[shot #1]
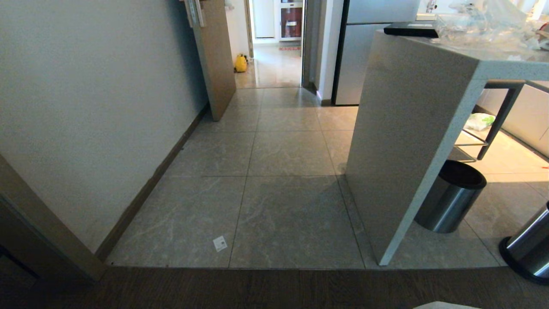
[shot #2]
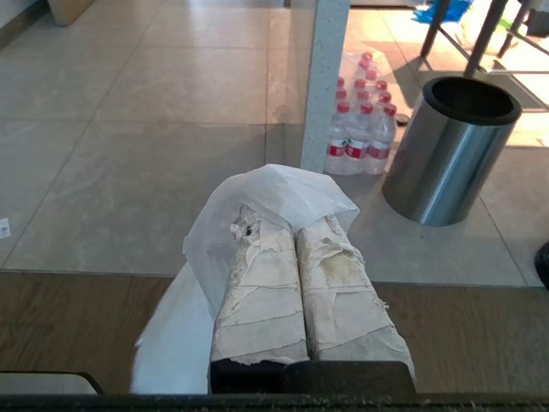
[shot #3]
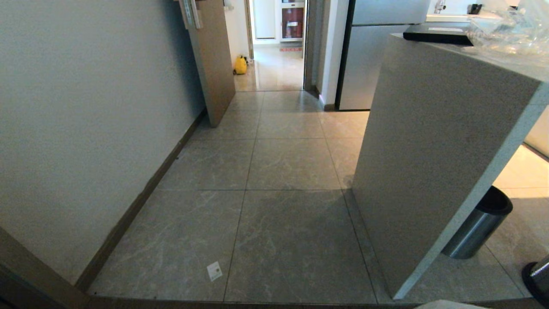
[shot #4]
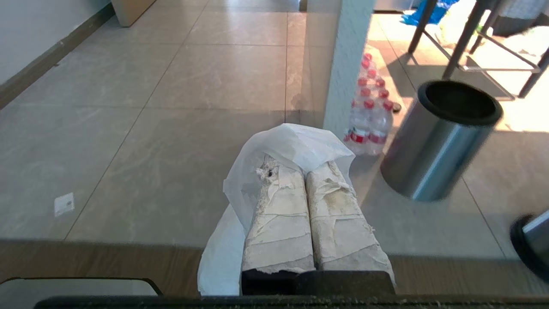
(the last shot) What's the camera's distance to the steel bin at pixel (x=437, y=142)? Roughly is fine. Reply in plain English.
From where the picture was taken, the steel bin at pixel (x=437, y=142) is about 75 centimeters away.
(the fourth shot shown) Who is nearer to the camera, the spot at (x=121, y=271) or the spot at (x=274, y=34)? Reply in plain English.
Of the spot at (x=121, y=271) and the spot at (x=274, y=34), the shallower in depth is the spot at (x=121, y=271).
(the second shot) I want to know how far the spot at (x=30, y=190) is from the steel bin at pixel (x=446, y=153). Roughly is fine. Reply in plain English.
The actual distance between the spot at (x=30, y=190) and the steel bin at pixel (x=446, y=153) is close to 113 centimeters.
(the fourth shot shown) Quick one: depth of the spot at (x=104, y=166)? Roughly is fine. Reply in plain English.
From where the picture was taken, the spot at (x=104, y=166) is about 100 centimeters away.
